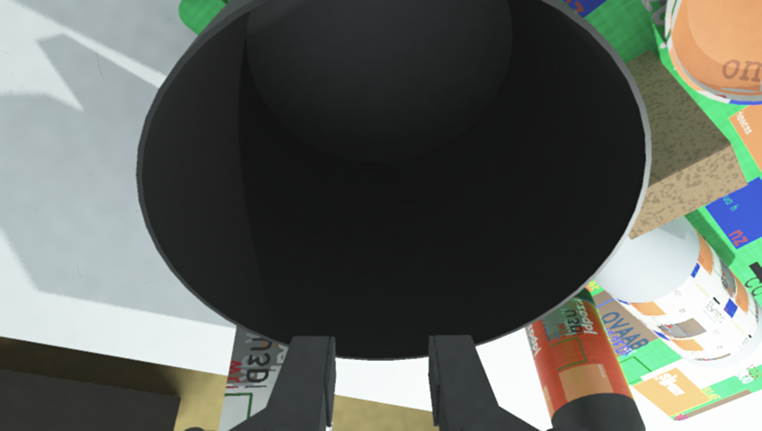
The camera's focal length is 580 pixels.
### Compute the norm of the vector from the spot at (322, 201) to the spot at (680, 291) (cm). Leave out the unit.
23.1

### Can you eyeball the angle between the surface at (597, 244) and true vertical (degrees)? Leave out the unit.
6

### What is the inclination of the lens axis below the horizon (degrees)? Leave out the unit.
48

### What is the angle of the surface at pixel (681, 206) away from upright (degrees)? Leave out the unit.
90

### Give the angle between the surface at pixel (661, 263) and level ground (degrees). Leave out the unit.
35

